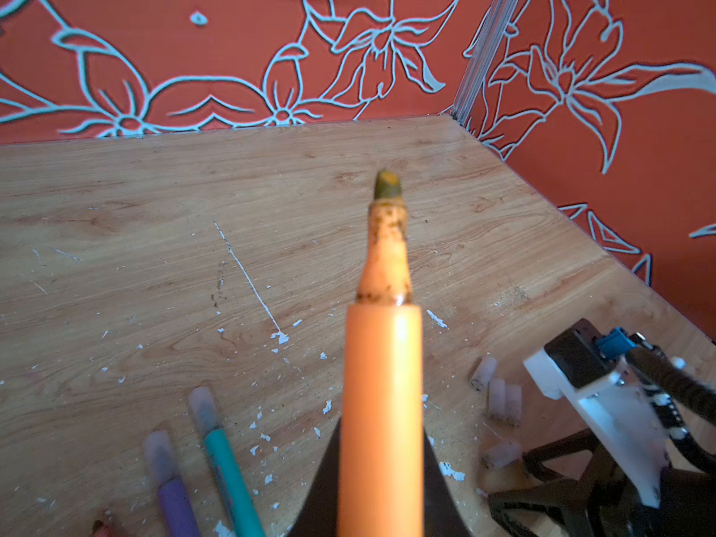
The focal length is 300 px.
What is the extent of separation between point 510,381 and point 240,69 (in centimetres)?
56.1

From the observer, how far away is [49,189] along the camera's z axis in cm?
36.2

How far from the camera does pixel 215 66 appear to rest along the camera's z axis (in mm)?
460

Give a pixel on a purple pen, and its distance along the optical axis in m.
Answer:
(173, 492), 0.216 m

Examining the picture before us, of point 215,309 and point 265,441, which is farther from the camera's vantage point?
point 215,309

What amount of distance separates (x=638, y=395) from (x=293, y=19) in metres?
0.59

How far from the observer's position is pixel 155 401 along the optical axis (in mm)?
255

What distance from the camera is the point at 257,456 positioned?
245 millimetres

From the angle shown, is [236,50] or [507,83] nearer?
[236,50]

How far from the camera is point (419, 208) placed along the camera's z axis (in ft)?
1.55

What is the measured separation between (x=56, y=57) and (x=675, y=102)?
865 mm

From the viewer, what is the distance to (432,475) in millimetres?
71

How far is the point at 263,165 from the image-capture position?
463mm

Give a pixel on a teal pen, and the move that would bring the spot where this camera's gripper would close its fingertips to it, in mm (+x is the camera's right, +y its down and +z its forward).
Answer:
[225, 465], offset (-99, 85, 133)

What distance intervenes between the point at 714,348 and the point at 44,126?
972 millimetres

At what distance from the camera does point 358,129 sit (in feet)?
1.93

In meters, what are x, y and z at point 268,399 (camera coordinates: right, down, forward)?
(-0.077, 0.107, 0.270)

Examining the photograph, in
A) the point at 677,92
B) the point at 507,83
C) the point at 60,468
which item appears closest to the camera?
the point at 60,468

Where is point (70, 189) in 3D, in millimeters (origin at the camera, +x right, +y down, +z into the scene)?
(-337, -88, 368)
